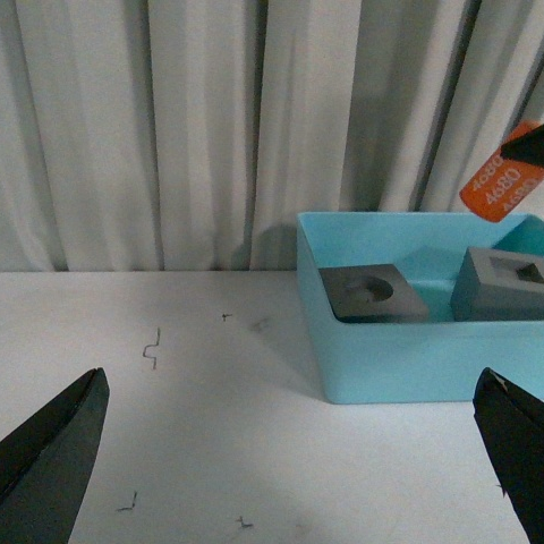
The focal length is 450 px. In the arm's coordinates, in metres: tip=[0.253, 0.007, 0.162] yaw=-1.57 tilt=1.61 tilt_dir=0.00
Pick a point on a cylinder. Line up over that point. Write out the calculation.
Cylinder: pixel (500, 185)
Where the gripper would land: below the image
Error right in the image ≈ 0.185 m
Error up in the image ≈ 0.246 m
Image right, in the arm's axes = (cos(yaw), sin(yaw)) = (cos(-1.57), sin(-1.57)) = (0.001, -1.000)
Image up, in the arm's axes = (-sin(yaw), cos(yaw)) = (1.000, 0.001)
Move = error right × image right + error up × image up = 0.185 × (0.001, -1.000) + 0.246 × (1.000, 0.001) = (0.246, -0.185) m
Goal = tip + move = (0.253, 0.007) + (0.246, -0.185) = (0.499, -0.178) m
Distance to move = √(0.246² + (-0.185)²) = 0.308 m
Already lined up (within 0.02 m)? 0.308 ≥ 0.02, so no
